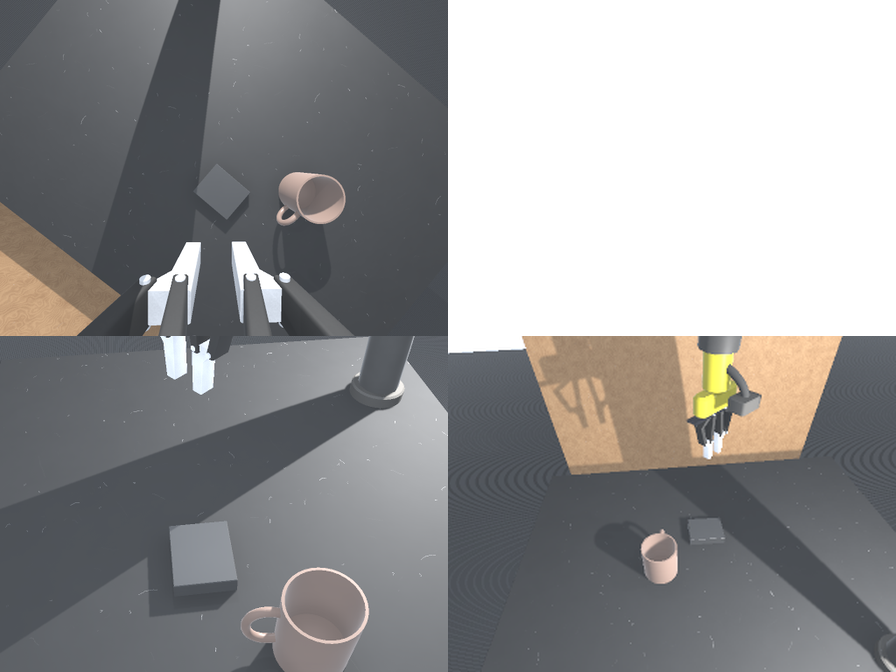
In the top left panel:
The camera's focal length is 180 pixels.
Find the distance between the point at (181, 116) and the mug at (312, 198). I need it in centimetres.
about 32.8 centimetres
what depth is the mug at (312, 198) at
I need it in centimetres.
about 37.5 centimetres
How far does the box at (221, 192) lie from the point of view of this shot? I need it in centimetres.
about 35.3 centimetres
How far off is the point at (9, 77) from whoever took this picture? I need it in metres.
about 0.361 metres
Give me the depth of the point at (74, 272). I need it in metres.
about 0.551 metres
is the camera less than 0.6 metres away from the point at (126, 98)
yes
